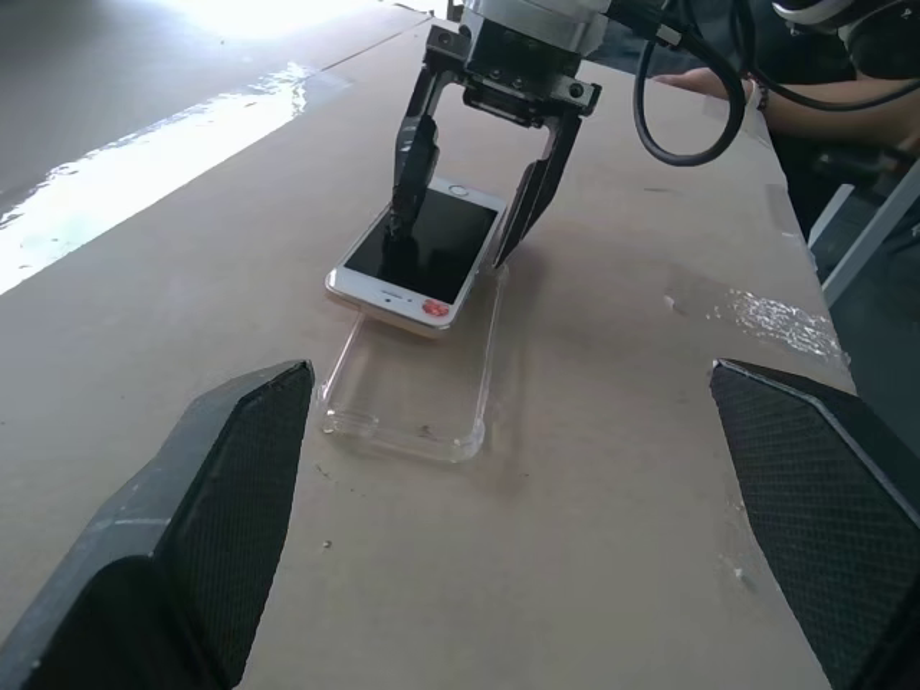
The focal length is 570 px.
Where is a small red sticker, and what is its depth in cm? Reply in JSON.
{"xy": [433, 308], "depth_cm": 24.0}
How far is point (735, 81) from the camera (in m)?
0.248
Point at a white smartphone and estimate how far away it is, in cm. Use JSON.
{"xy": [413, 281], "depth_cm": 25.1}
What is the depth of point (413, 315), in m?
0.235
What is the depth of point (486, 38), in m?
0.234
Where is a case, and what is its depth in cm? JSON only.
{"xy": [404, 394], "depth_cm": 21.6}
